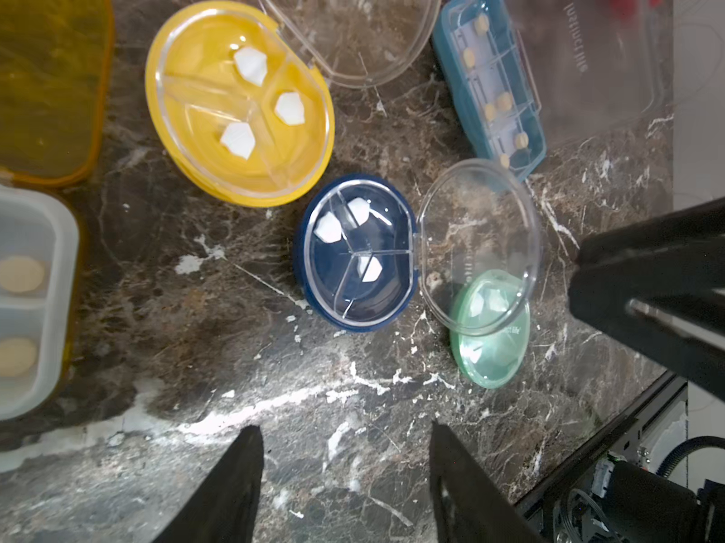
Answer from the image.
Which word wrongly describes where the yellow round pillbox at (237, 102) is relative to the navy round pillbox at (355, 253), left or right? Answer in JSON. -> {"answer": "right"}
Rotate the picture 270 degrees clockwise. Does the yellow round pillbox at (237, 102) end up below or above the navy round pillbox at (355, 253)? Answer in JSON. -> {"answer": "below"}
